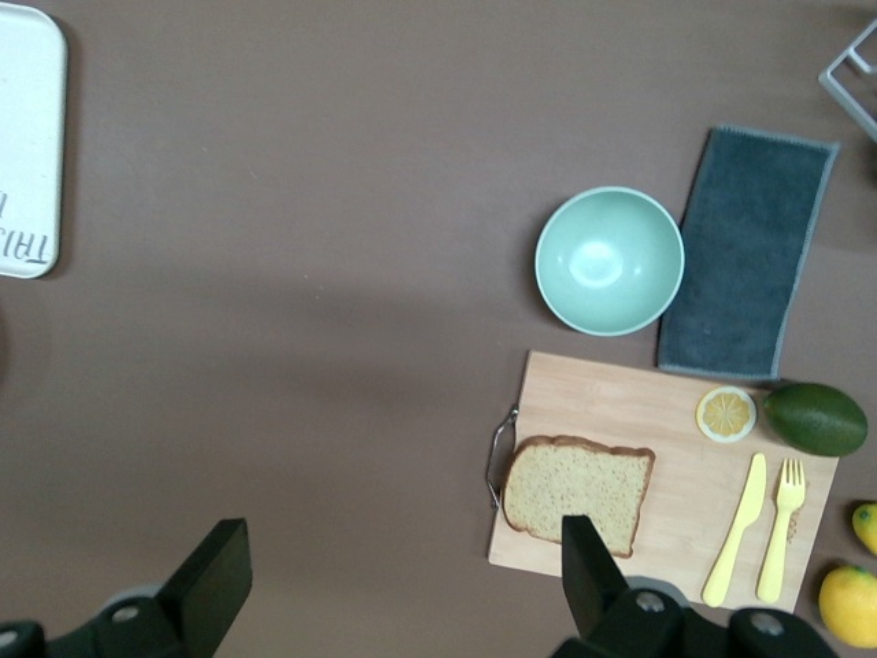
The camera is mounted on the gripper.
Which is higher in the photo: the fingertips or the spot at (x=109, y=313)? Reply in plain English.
The spot at (x=109, y=313) is higher in the photo.
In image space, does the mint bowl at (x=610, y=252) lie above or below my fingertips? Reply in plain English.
The mint bowl at (x=610, y=252) appears above the fingertips in the photo.
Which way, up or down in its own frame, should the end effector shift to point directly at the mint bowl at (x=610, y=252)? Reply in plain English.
For pointing at the mint bowl at (x=610, y=252), the required vertical shift in the gripper frame is up.
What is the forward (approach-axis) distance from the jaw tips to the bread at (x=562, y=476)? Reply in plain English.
Along the tool axis, the bread at (x=562, y=476) sits beyond the tool tip by 35.6 cm.
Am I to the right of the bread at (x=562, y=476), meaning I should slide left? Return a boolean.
False
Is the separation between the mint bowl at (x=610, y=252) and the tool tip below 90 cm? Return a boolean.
True
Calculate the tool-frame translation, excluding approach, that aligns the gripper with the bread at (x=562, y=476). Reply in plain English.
The in-plane displacement from the gripper axis to the bread at (x=562, y=476) amounts to 13.6 cm right and 12.8 cm down.
